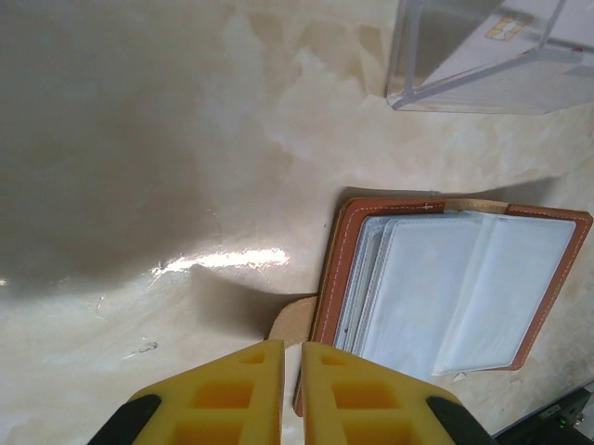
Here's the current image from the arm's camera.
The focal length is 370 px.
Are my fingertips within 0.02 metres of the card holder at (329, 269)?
No
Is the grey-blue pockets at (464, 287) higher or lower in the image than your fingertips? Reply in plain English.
In the image, the grey-blue pockets at (464, 287) appears higher than the fingertips.
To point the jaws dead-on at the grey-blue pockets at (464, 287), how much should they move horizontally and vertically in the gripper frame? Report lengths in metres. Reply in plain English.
It's 0.084 metres to the right and 0.034 metres down in the gripper's frame.
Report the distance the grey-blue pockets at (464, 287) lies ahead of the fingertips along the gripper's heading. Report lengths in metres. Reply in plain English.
0.079 metres along the approach axis.
